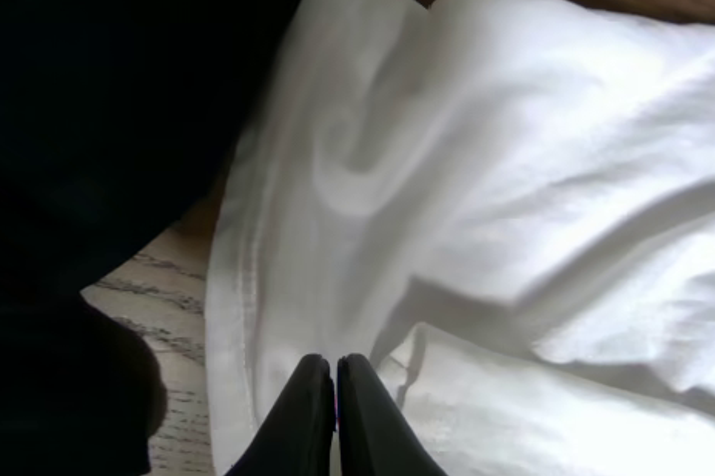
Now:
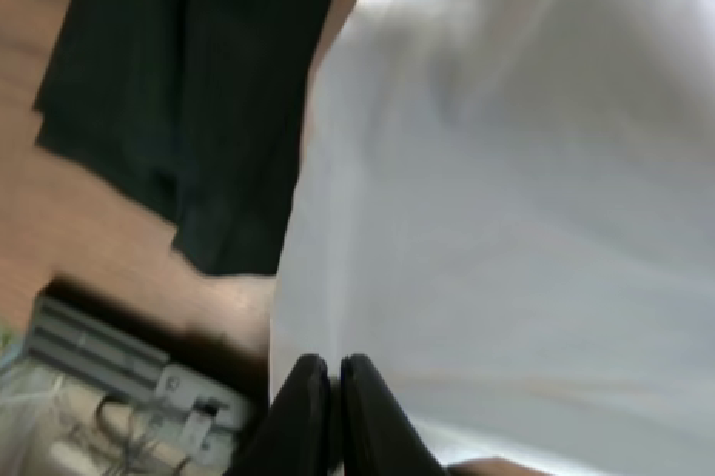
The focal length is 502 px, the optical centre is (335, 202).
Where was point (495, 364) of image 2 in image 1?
out of view
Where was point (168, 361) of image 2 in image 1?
out of view
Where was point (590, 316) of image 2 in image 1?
out of view
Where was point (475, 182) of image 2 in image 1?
out of view
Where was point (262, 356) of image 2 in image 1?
out of view
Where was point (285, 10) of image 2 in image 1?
out of view
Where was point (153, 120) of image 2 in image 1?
out of view
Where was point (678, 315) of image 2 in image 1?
out of view
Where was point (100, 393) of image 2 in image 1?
out of view
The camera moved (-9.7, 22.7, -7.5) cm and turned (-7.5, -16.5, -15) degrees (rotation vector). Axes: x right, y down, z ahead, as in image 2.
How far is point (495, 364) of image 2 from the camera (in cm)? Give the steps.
Same point in image 1: out of view, so can't triangulate
Depth ~ 29.7 cm
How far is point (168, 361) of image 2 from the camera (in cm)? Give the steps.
Same point in image 1: out of view, so can't triangulate
Depth ~ 33.0 cm
